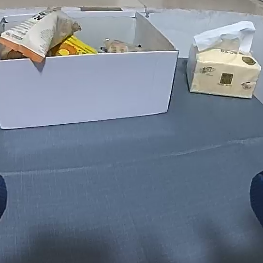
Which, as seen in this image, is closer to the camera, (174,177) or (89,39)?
(174,177)

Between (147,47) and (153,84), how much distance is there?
0.128 m

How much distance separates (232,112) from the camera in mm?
537

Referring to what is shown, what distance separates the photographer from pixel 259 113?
1.785 feet

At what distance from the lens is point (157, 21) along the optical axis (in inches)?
24.14

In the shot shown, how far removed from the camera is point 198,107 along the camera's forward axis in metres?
0.541

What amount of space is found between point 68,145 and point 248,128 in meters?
0.311

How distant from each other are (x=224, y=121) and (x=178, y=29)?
0.831 ft

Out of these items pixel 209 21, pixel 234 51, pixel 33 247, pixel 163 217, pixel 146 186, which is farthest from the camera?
pixel 209 21

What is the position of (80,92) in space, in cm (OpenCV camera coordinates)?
(-7.6, -5.7, 44.0)

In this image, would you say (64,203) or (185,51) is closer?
(64,203)

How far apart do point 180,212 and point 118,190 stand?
0.083 meters

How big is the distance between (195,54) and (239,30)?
3.91 inches

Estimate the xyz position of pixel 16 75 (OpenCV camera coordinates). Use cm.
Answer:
(-16.0, -7.4, 38.9)

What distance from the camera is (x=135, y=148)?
17.40 inches

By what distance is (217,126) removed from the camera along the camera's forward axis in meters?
0.501

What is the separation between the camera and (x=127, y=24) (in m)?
0.597

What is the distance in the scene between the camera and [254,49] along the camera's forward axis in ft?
2.375

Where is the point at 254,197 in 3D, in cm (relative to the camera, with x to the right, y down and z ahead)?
(5.0, 2.8, 11.2)

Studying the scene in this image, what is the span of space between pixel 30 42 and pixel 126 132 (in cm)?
20.0

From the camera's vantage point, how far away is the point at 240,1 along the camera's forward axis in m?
0.762

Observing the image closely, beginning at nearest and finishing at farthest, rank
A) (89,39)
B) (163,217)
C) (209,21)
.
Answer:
1. (163,217)
2. (89,39)
3. (209,21)

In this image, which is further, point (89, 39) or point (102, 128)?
point (89, 39)
